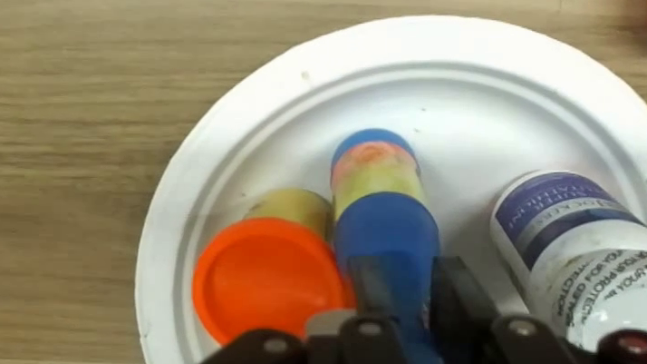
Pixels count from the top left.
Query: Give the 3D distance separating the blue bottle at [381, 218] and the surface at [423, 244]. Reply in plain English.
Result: The blue bottle at [381, 218] and the surface at [423, 244] are 1.4 centimeters apart.
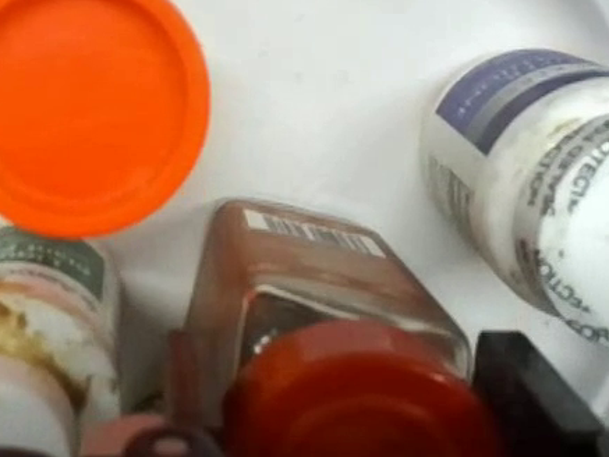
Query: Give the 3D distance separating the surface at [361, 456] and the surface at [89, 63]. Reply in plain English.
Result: The surface at [361, 456] and the surface at [89, 63] are 8.7 centimeters apart.
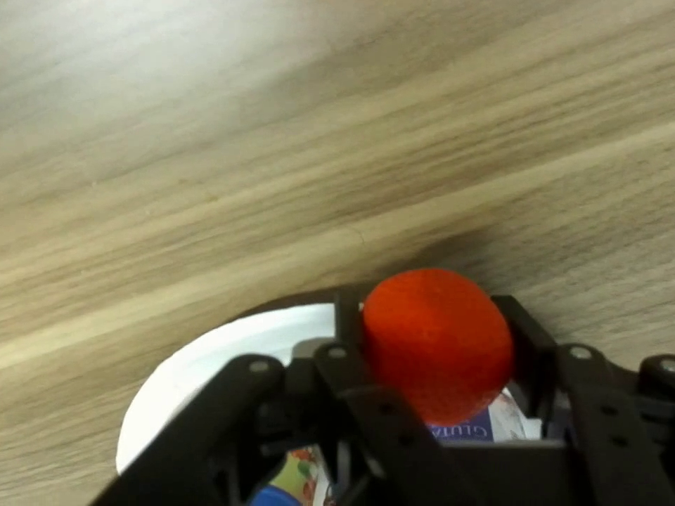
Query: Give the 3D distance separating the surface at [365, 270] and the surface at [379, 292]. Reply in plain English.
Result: The surface at [365, 270] and the surface at [379, 292] are 4.2 centimeters apart.
